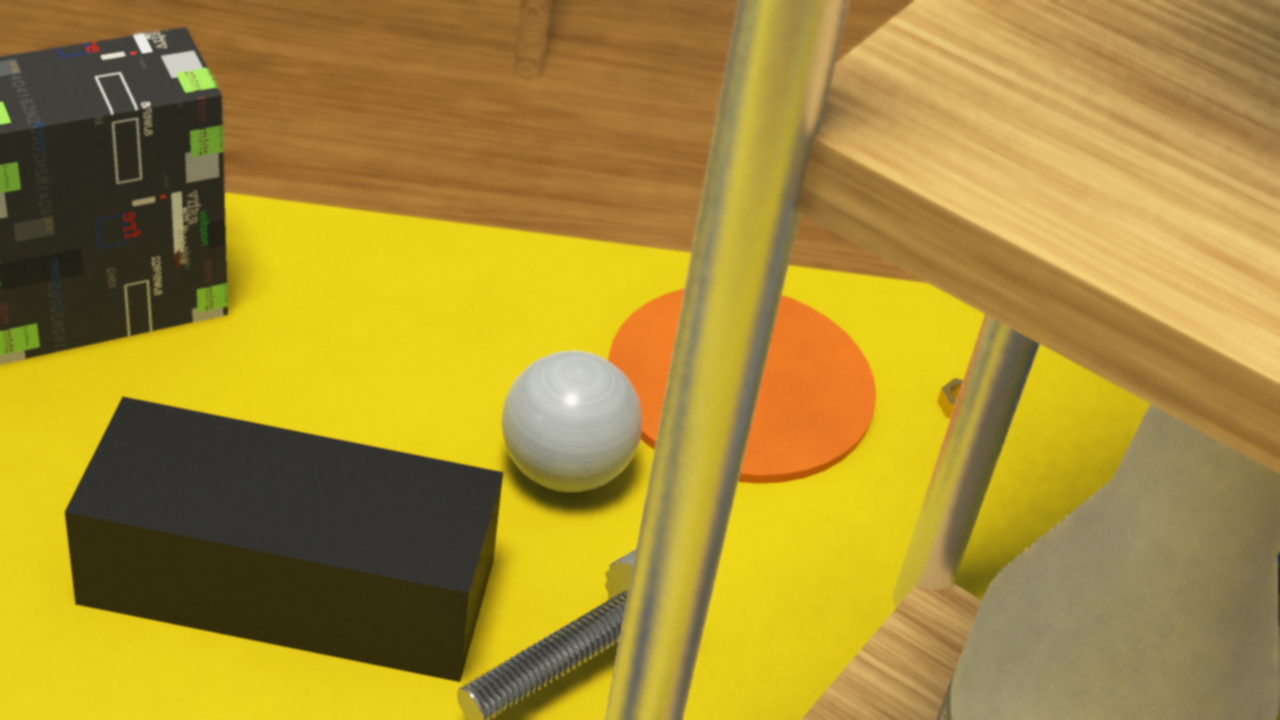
far object the block at pixel (284,538) vs the point at (968,553) ... point at (968,553)
closer: the point at (1154,288) or the ball at pixel (571,421) ... point at (1154,288)
foreground pick, the point at (1202,147) vs the point at (611,659) ... point at (1202,147)
front-most of the point at (989,328), the point at (338,267) ... point at (989,328)
est. distance the ball at pixel (571,421) to the point at (611,659) (centimetres) ... 7.0
the point at (492,654) distance to camera (centimetres) ... 55.8
the block at pixel (284,538) to the point at (968,553) dist (centimetres) ... 21.2
